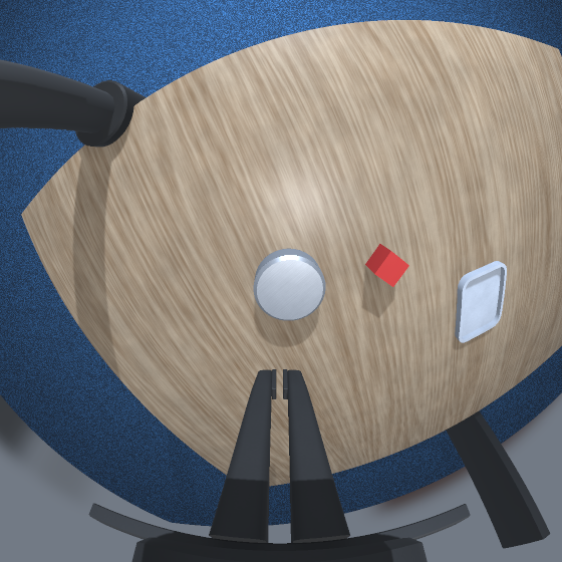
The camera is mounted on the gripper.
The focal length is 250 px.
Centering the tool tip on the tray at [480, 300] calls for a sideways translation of 35.4 centimetres right.
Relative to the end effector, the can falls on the right.
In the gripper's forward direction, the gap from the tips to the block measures 17.1 centimetres.
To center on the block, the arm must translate right.
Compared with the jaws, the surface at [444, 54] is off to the right.
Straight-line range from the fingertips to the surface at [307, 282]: 17.2 centimetres.
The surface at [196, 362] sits 29.5 centimetres from the gripper's fingertips.
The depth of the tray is 34.8 centimetres.
